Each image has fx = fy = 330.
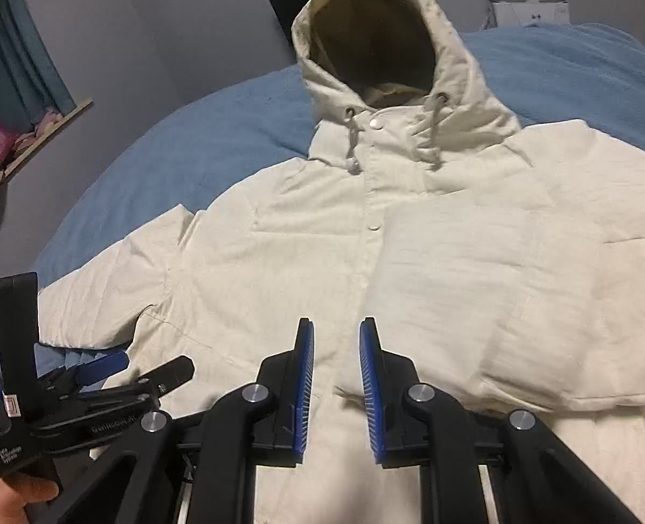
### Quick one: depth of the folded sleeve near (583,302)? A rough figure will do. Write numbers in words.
fourteen centimetres

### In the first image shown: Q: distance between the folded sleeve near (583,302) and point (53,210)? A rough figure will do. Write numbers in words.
two hundred eighteen centimetres

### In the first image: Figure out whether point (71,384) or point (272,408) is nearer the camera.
point (272,408)

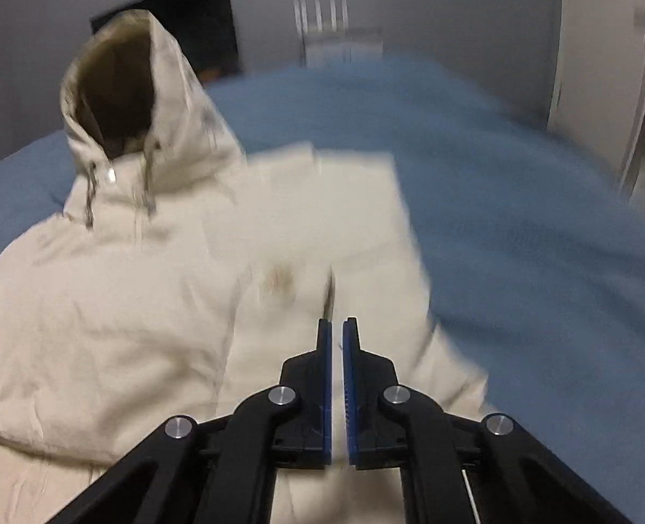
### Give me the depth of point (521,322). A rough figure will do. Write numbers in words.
twenty centimetres

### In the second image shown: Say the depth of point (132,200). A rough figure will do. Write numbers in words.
thirty-three centimetres

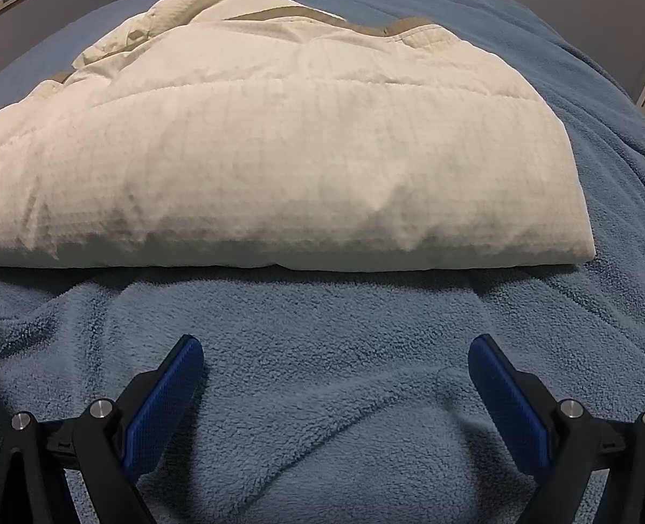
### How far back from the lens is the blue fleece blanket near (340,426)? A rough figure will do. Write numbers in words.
thirteen centimetres

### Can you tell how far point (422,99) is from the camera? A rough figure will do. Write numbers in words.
seventeen centimetres

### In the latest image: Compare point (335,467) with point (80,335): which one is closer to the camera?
point (335,467)

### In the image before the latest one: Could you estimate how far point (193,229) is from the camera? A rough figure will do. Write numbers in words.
twenty-seven centimetres

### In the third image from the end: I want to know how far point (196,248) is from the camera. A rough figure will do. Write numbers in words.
forty centimetres

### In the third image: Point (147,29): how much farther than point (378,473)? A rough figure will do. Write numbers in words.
seventeen centimetres

